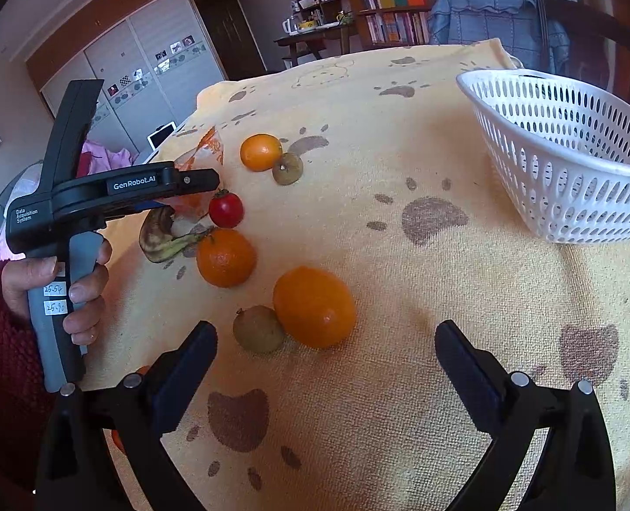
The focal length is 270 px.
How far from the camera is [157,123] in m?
2.814

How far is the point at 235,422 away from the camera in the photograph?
4.73 inches

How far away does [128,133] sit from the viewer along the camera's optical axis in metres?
2.686

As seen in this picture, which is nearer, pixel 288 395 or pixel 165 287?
pixel 288 395

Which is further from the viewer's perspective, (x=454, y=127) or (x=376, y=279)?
(x=454, y=127)

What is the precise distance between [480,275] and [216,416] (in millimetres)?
168

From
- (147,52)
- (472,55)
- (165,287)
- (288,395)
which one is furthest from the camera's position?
(147,52)

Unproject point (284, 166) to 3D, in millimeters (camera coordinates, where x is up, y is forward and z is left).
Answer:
(75, 217, 26)

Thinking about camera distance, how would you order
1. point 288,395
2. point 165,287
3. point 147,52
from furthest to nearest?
point 147,52
point 165,287
point 288,395

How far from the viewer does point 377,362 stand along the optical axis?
0.400 ft

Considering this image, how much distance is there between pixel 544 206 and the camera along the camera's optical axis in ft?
0.293

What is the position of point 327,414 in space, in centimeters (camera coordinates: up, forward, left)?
(-7.5, 11.1, -0.5)

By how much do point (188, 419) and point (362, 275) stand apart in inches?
5.46

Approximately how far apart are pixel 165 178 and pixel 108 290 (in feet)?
0.587

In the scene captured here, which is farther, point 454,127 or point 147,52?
point 147,52

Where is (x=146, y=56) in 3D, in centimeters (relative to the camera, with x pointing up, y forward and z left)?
(247.6, 216.6, 214.9)

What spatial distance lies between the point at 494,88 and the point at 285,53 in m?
4.351

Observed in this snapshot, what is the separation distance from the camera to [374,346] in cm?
12.7

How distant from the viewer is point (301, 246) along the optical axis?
18.4 centimetres

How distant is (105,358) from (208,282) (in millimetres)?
138

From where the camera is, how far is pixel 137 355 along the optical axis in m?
0.166

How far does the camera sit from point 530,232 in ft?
0.432

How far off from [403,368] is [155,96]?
3870mm
